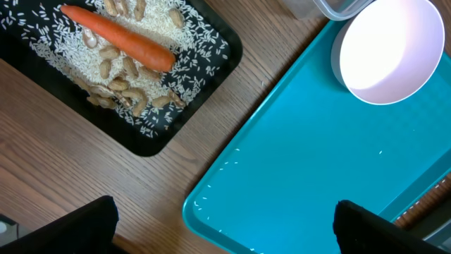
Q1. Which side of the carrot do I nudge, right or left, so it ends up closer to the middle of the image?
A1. left

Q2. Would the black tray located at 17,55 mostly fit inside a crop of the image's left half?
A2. yes

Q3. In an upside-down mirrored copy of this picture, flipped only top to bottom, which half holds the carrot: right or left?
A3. left

